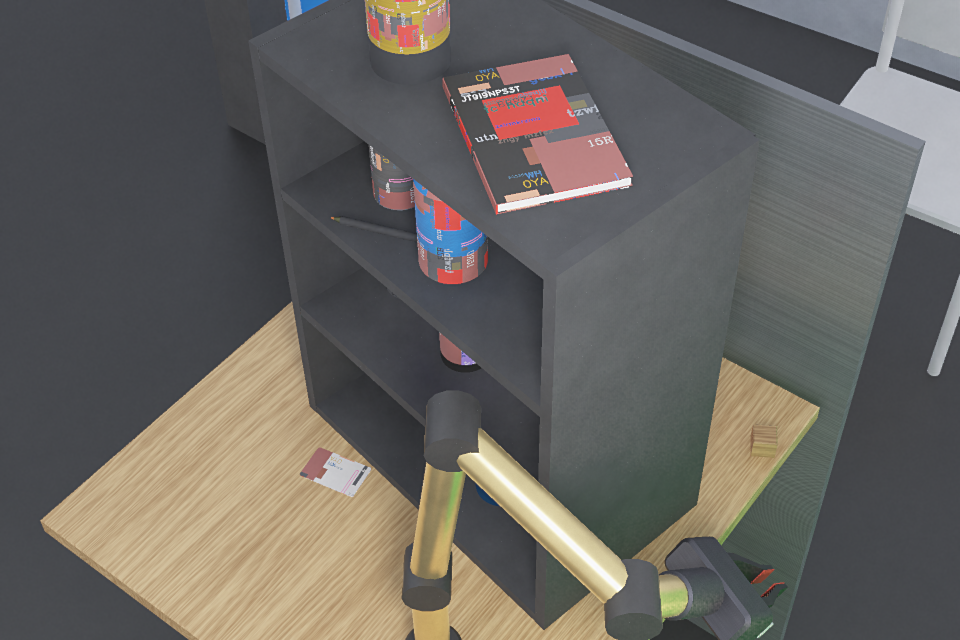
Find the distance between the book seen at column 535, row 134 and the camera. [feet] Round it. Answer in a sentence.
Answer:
The image puts the book seen at column 535, row 134 at a depth of 5 ft.
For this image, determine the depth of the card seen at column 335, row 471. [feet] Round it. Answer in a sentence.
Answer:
The distance between the lens and the card seen at column 335, row 471 is 6 ft.
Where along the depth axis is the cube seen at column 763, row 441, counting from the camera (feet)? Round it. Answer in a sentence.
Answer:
The cube seen at column 763, row 441 appears at a camera distance of 6 ft.
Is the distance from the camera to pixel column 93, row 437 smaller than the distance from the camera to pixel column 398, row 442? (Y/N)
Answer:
N
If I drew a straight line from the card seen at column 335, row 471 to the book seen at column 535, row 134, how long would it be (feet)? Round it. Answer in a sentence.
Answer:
A straight line from the card seen at column 335, row 471 to the book seen at column 535, row 134 would be 2 ft long.
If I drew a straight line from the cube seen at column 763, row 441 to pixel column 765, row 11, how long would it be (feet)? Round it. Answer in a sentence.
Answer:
In the real scene, the cube seen at column 763, row 441 and pixel column 765, row 11 are separated by 8 ft, point to point.
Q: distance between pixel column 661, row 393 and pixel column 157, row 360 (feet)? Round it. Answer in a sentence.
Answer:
distance from pixel column 661, row 393 to pixel column 157, row 360 is roughly 6 ft
